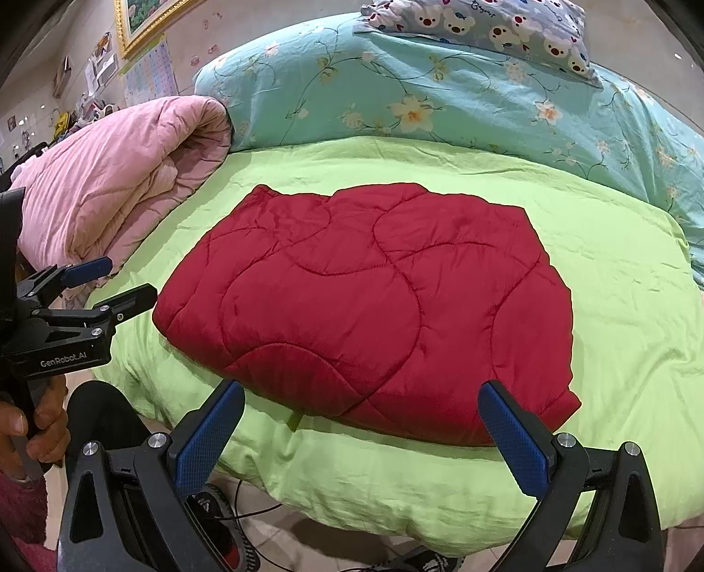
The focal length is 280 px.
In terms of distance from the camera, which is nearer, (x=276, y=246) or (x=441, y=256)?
(x=441, y=256)

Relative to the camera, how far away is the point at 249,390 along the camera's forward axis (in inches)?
11.91

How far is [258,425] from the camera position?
0.906 feet

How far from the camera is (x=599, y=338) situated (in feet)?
0.80

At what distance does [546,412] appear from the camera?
0.522ft

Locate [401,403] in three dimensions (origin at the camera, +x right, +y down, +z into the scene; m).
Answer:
(0.038, 0.090, 0.200)

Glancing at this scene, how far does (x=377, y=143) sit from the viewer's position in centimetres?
62.2

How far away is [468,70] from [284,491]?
80.2cm

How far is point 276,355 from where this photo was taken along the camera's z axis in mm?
239

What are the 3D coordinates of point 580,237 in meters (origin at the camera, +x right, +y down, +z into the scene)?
(0.406, -0.092, 0.372)

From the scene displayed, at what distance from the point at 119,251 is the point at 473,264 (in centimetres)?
75.4

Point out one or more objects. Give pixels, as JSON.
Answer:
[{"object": "bear-print pillow", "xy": [486, 19]}, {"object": "rolled pink quilt", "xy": [112, 183]}]

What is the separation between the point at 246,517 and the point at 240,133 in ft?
3.44

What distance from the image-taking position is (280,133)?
27.43 inches

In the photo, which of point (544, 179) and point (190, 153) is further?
point (190, 153)

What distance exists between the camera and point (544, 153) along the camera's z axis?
0.48 metres

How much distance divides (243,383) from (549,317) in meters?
0.31

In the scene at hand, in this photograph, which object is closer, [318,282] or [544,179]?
[318,282]
